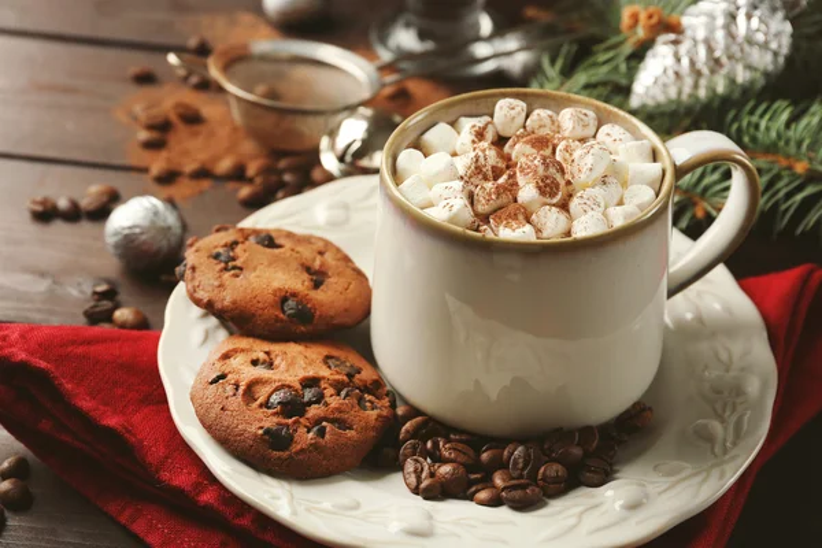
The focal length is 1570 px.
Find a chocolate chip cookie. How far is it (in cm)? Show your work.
Position in the image: (292, 404)
Edge pixels: (192, 387), (392, 421)
Apparent size = √((392 - 192)² + (421 - 387)²) = 203 px
Actual size ≈ 5.9 cm
Depth = focal length · actual size / apparent size = 1570 · 5.9 / 203 = 45.6 cm
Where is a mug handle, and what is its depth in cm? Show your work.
Position in the image: (729, 214)
Edge pixels: (704, 274), (721, 134)
Apparent size = √((721 - 704)² + (274 - 134)²) = 141 px
Actual size ≈ 4.3 cm
Depth = focal length · actual size / apparent size = 1570 · 4.3 / 141 = 47.9 cm
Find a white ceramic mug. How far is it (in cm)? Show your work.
Position in the image: (539, 292)
Edge pixels: (377, 360), (758, 196)
Apparent size = √((758 - 377)² + (360 - 196)²) = 415 px
Actual size ≈ 12.0 cm
Depth = focal length · actual size / apparent size = 1570 · 12.0 / 415 = 45.4 cm
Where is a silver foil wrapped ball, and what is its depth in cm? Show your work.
Position in the image: (145, 233)
Edge pixels: (106, 230), (184, 236)
Apparent size = √((184 - 106)² + (236 - 230)²) = 78 px
Actual size ≈ 2.8 cm
Depth = focal length · actual size / apparent size = 1570 · 2.8 / 78 = 56.4 cm
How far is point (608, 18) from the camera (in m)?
0.67
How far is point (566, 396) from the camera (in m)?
0.46
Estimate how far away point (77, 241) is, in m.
0.59
